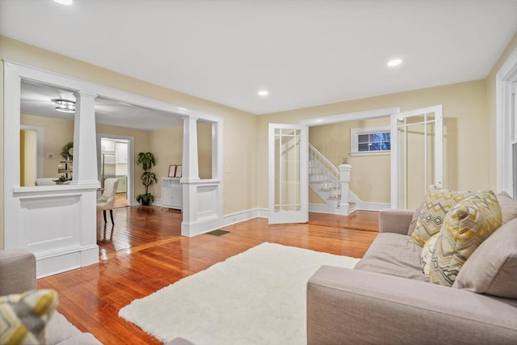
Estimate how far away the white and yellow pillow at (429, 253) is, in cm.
158.4
